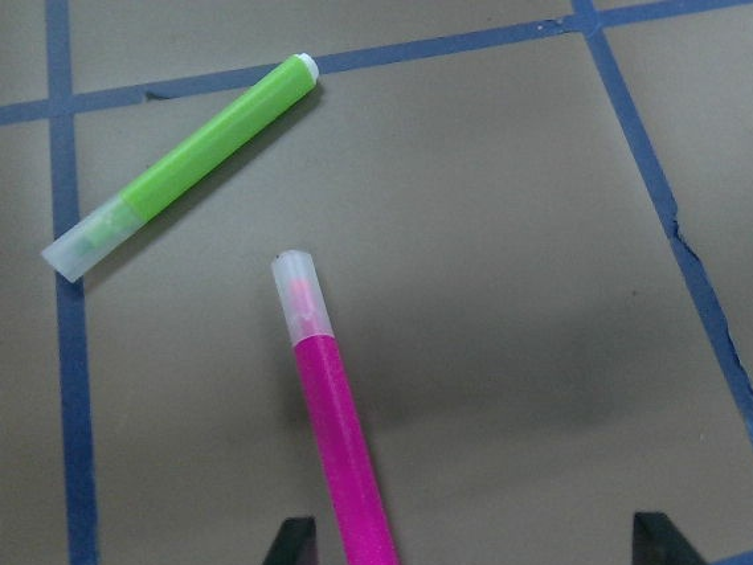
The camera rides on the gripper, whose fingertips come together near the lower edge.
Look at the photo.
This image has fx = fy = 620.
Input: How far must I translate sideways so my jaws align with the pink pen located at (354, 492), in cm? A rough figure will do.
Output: 4 centimeters left
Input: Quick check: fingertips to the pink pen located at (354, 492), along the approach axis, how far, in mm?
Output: 42 millimeters
